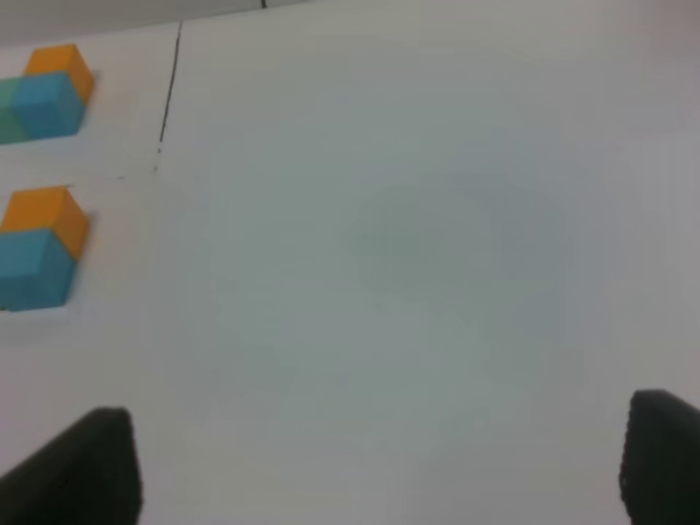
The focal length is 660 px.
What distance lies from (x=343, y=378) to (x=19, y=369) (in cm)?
19.7

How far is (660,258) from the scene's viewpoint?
1.265 feet

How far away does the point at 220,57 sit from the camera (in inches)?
23.22

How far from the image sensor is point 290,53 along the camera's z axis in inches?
22.84

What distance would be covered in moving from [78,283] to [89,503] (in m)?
0.363

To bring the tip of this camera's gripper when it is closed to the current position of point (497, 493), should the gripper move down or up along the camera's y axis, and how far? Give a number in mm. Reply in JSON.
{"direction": "down", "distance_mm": 75}

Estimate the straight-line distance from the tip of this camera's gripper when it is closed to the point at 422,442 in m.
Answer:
0.222

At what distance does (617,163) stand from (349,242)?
18.6cm

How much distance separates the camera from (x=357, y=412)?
34.7 centimetres

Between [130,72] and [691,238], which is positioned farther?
[130,72]

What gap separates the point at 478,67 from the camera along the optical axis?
0.530 m

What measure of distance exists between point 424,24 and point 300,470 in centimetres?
41.1

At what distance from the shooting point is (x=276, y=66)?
569 millimetres

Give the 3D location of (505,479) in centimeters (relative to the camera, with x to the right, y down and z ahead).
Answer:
(7.5, 10.1, 31.5)

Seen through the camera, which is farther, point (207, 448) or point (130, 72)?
point (130, 72)

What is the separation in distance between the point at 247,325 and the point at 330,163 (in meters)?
0.147

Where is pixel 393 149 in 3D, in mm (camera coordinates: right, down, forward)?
(33, -86, 480)

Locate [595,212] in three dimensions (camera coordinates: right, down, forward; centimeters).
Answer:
(15.5, -3.4, 41.5)

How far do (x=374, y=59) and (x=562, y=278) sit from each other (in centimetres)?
26.9

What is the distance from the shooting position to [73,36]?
0.649 m

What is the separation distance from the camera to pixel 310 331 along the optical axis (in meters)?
0.385

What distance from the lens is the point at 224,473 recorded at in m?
0.336

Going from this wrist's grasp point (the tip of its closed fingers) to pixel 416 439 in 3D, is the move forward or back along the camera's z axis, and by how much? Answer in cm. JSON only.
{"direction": "forward", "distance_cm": 21.4}

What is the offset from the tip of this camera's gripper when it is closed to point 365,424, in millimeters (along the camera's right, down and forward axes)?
(5, 51, 223)
